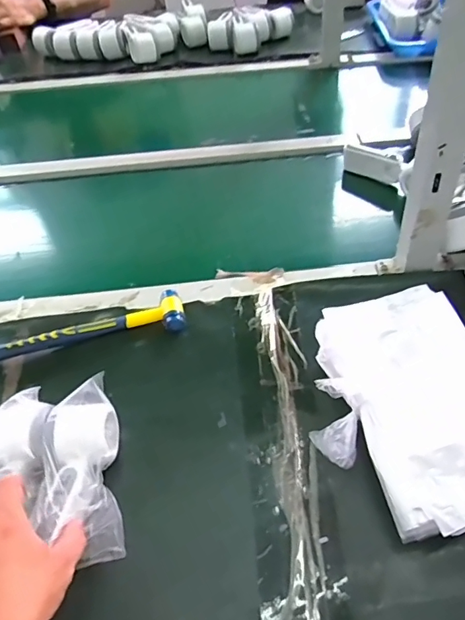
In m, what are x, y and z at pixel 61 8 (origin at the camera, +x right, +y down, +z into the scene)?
(-0.452, -0.806, 1.373)

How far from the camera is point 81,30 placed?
1.15 metres

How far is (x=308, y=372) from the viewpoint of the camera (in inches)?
20.28

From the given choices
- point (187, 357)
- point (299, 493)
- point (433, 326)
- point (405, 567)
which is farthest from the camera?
point (187, 357)

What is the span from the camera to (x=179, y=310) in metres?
0.59

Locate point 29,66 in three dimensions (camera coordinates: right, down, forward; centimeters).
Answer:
(-48.8, -59.1, 124.8)

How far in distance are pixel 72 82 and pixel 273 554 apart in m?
1.07

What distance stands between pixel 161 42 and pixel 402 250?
2.800 ft

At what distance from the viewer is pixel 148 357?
567 mm

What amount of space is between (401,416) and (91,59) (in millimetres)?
1126

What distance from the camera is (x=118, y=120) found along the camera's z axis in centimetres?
222.5

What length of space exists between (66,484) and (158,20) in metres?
1.13

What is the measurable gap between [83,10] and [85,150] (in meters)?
0.48

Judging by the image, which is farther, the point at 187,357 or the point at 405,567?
the point at 187,357

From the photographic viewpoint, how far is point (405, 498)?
0.38 meters

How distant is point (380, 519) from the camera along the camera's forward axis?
1.346 feet

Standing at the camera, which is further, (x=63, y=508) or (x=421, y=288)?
(x=421, y=288)

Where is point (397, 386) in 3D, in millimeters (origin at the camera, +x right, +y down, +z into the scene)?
(160, 75, 437)

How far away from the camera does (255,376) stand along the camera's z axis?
1.744 feet

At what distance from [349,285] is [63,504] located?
391 millimetres

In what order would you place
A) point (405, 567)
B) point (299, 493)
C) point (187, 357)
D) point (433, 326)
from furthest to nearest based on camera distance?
point (187, 357), point (433, 326), point (299, 493), point (405, 567)

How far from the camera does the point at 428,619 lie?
1.148ft
